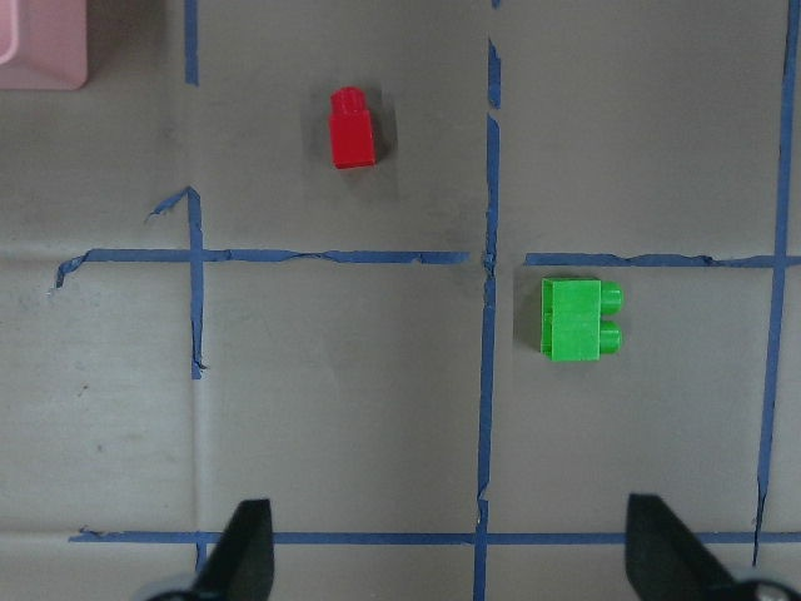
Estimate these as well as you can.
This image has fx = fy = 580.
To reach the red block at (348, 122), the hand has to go left.
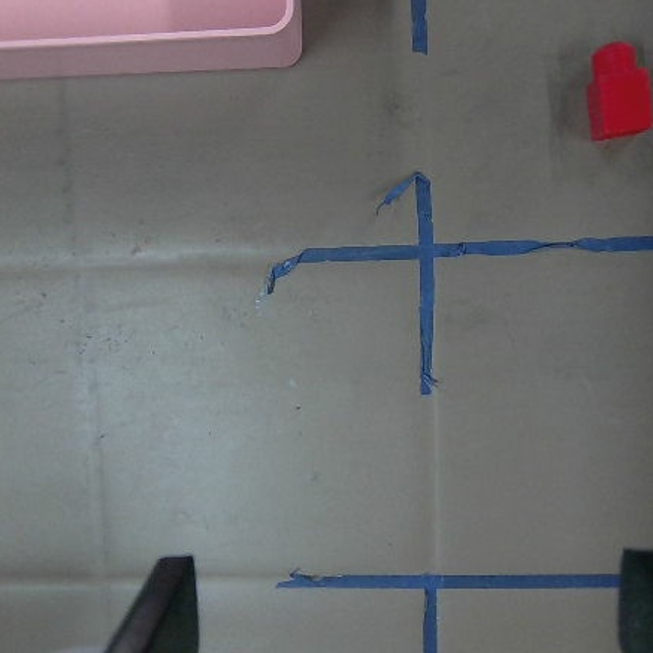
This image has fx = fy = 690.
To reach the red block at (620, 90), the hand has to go right.
